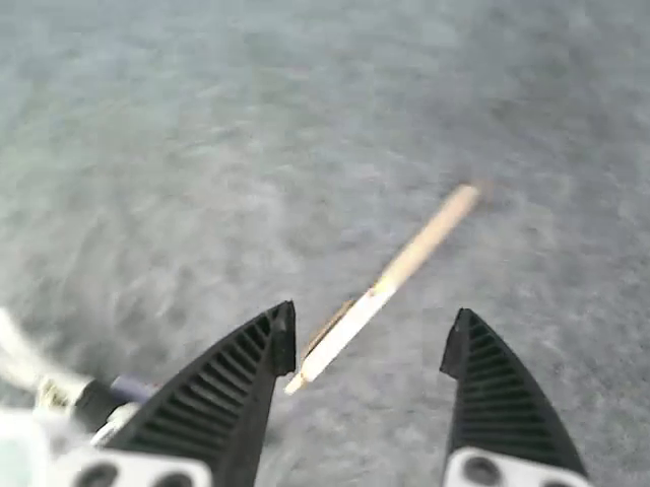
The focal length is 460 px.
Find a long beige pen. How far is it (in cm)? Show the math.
Pixel: (392, 274)
Edges: (284, 390), (476, 186)
Size in pixels = sqrt((476 - 284)**2 + (390 - 186)**2) = 280 px
True size ~ 14.6 cm
Depth = focal length * true size / size in pixels = 460 * 14.6 / 280 = 24.0 cm
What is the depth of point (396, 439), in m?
0.235
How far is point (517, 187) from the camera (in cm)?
22.5
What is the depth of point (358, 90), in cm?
23.8
